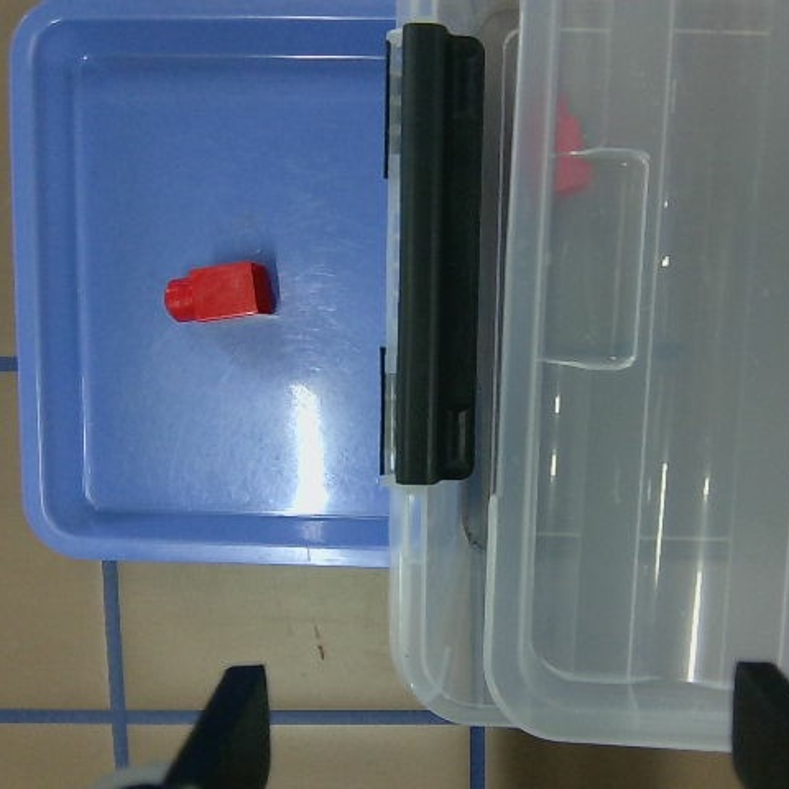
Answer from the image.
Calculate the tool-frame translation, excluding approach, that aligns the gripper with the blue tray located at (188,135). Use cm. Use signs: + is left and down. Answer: (17.2, -18.5)
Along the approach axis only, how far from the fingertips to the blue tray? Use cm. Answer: 32.9
